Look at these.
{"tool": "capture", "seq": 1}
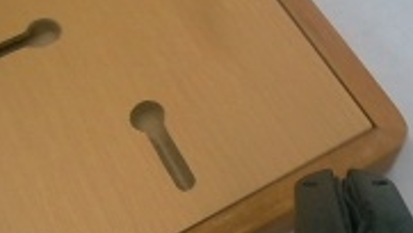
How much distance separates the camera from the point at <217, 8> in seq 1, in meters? 0.172
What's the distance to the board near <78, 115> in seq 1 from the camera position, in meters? 0.149
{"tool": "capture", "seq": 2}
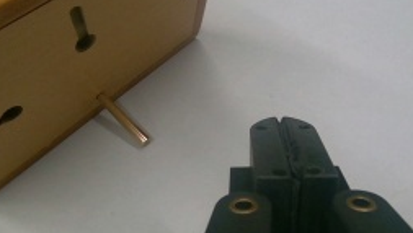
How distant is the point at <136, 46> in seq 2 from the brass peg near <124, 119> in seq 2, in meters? 0.043
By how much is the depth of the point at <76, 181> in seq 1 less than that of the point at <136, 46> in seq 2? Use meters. 0.078
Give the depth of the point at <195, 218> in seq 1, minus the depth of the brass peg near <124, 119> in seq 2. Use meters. -0.095
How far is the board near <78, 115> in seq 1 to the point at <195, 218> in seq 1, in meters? 0.050
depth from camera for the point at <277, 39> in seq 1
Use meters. 0.162
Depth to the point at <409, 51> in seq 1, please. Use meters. 0.172
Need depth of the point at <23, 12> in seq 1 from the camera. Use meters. 0.182
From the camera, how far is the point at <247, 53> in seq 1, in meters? 0.161
